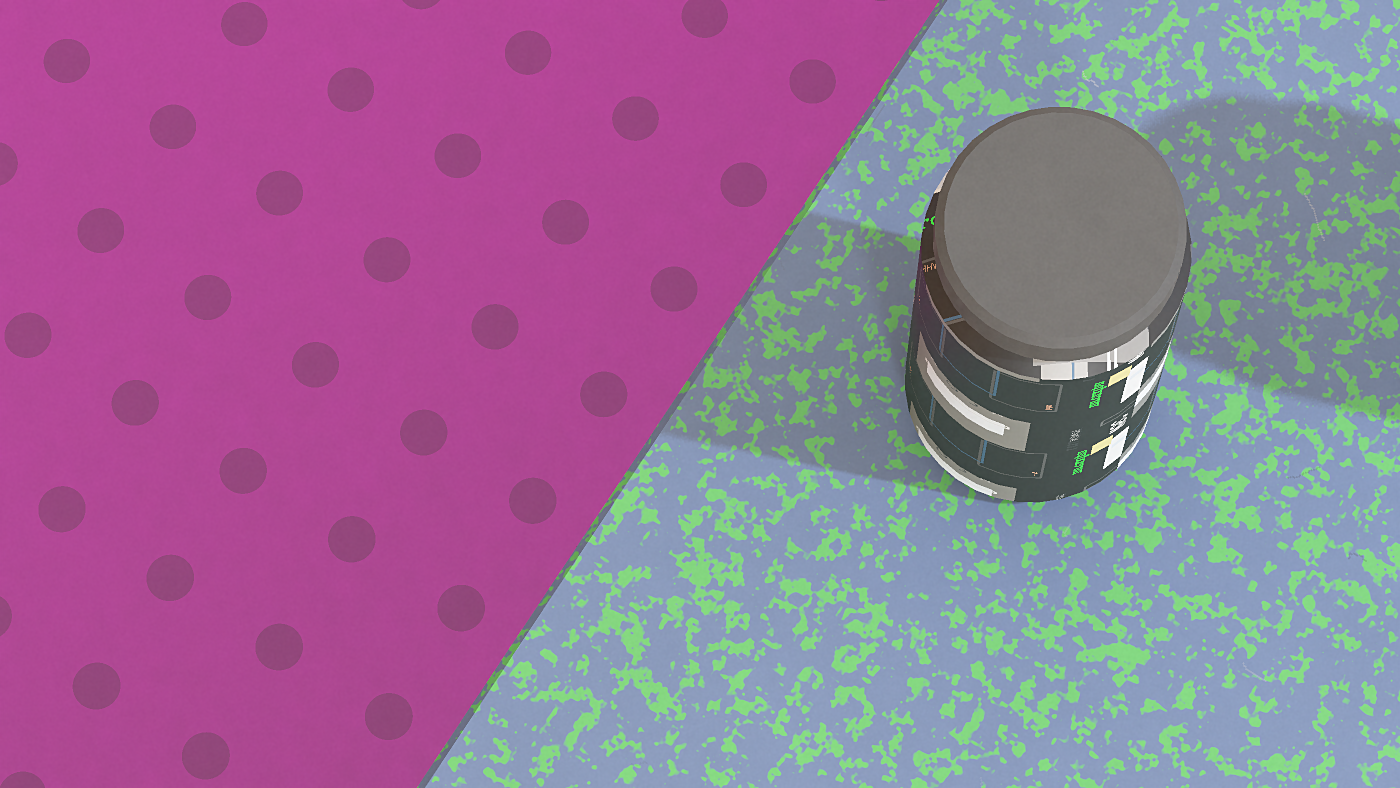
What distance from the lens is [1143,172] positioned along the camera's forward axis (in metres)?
1.285

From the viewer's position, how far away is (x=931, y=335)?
4.338 feet

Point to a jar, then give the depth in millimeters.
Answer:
(1045, 303), 1278 millimeters

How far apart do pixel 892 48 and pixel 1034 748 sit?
71.1 cm

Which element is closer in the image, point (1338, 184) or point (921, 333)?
point (921, 333)

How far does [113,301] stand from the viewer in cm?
205.2

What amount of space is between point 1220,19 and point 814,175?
2.053ft

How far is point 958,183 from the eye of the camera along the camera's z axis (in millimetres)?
1285

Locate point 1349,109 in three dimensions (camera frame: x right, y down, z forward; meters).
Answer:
(0.163, -0.071, 1.438)

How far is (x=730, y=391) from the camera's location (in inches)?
55.91

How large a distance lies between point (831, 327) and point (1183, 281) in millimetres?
148

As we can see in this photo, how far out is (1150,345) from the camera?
4.253 feet

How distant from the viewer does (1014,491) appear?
1.397m

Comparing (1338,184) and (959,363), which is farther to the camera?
(1338,184)

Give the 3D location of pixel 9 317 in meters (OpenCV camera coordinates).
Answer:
(-0.247, -0.027, 2.051)

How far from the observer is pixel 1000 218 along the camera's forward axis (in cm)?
128.3

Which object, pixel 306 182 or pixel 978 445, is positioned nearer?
pixel 978 445

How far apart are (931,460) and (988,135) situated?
0.148 metres
